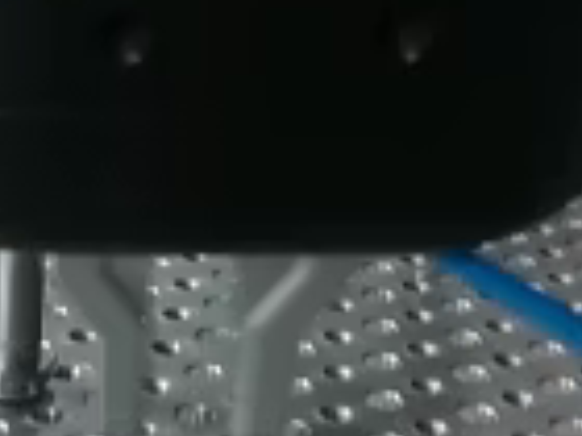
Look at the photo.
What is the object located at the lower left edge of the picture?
An upright grey metallic post.
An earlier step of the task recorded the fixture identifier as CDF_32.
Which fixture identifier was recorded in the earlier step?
The recorded fixture identifier was CDF_32.
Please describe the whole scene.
A large black object with a rounded corner fills the upper part of the view. Beneath it is a grey, metallic-looking surface with a regular pattern of small bumps or holes, crossed by angled grey shapes. A blue strip extends diagonally at the right, and an upright grey post stands at the left edge.
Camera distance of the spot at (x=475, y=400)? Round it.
about 0.29 meters
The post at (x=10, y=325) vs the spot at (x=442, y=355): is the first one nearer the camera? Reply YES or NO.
YES
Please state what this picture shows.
The picture shows a close view of a large dark object above a grey, metallic-looking surface covered with a pattern of small bumps or holes.
